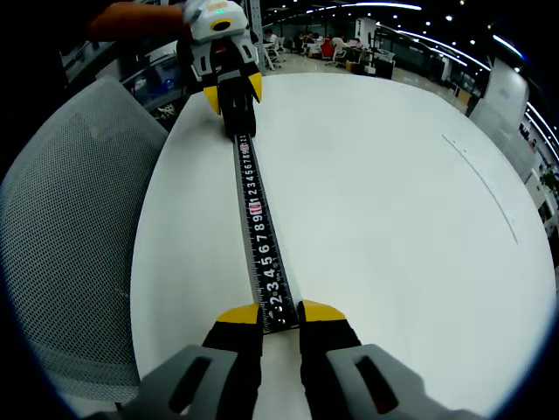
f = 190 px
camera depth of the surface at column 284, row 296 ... 11 cm.
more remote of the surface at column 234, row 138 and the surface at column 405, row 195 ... The surface at column 234, row 138.
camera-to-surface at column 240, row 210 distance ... 17 cm.
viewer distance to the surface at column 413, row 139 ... 25 cm.
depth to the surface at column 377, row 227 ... 16 cm.
